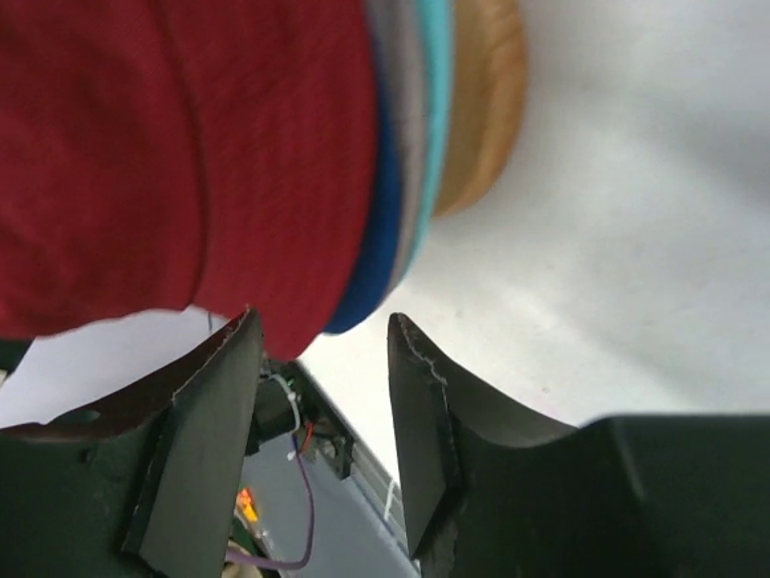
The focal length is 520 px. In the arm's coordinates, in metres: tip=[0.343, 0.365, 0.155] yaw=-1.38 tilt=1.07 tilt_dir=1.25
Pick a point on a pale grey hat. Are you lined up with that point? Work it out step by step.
Pale grey hat: at (385, 61)
Going straight down, the gripper lands at: (611, 234)
Error right in the image ≈ -0.027 m
Error up in the image ≈ 0.067 m
Image right, in the arm's axes = (cos(yaw), sin(yaw)) = (cos(-1.38), sin(-1.38)) = (0.190, -0.982)
Image up, in the arm's axes = (-sin(yaw), cos(yaw)) = (0.982, 0.190)
Move = error right × image right + error up × image up = -0.027 × (0.190, -0.982) + 0.067 × (0.982, 0.190) = (0.061, 0.039) m
Goal = tip + move = (0.343, 0.365) + (0.061, 0.039) = (0.404, 0.404) m
Distance to move = √(0.061² + 0.039²) = 0.072 m
Lined up (within 0.02 m)? 0.072 ≥ 0.02, so no
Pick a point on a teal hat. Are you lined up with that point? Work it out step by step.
Teal hat: at (430, 60)
Going straight down, the gripper lands at: (611, 234)
Error right in the image ≈ -0.023 m
Error up in the image ≈ 0.068 m
Image right, in the arm's axes = (cos(yaw), sin(yaw)) = (cos(-1.38), sin(-1.38)) = (0.190, -0.982)
Image up, in the arm's axes = (-sin(yaw), cos(yaw)) = (0.982, 0.190)
Move = error right × image right + error up × image up = -0.023 × (0.190, -0.982) + 0.068 × (0.982, 0.190) = (0.062, 0.036) m
Goal = tip + move = (0.343, 0.365) + (0.062, 0.036) = (0.405, 0.401) m
Distance to move = √(0.062² + 0.036²) = 0.072 m
Lined up (within 0.02 m)? 0.072 ≥ 0.02, so no
